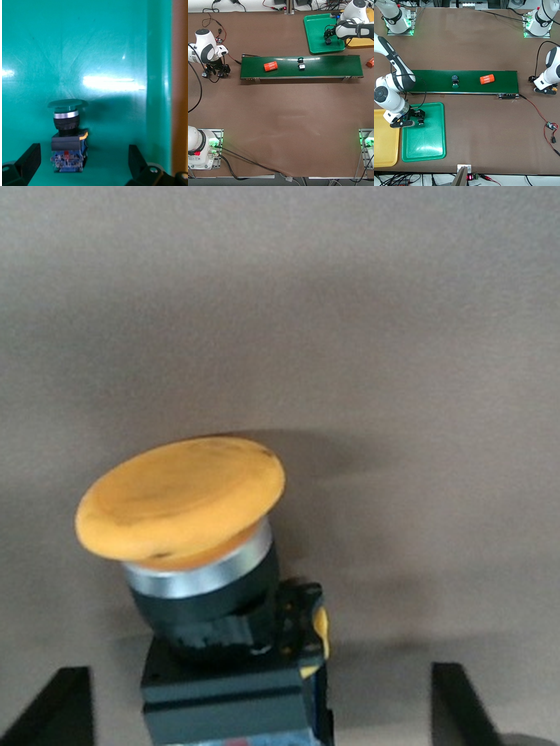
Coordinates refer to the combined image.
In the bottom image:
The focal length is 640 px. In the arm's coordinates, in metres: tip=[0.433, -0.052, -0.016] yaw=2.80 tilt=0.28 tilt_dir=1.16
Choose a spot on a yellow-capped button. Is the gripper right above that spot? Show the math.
Yellow-capped button: pixel (203, 586)
Where the gripper would land: (264, 685)
Offset right in the picture ≈ -0.006 m
Offset up in the picture ≈ 0.051 m
Picture right, in the arm's axes = (cos(yaw), sin(yaw)) = (cos(2.80), sin(2.80)) = (-0.942, 0.335)
Picture up, in the arm's axes = (-sin(yaw), cos(yaw)) = (-0.335, -0.942)
Move = offset right × picture right + offset up × picture up = -0.006 × (-0.942, 0.335) + 0.051 × (-0.335, -0.942) = (-0.011, -0.050) m
New position = tip + move = (0.433, -0.052) + (-0.011, -0.050) = (0.422, -0.102) m
Distance to move = √((-0.011)² + (-0.050)²) = 0.051 m
Lined up (within 0.02 m)? 0.051 ≥ 0.02, so no
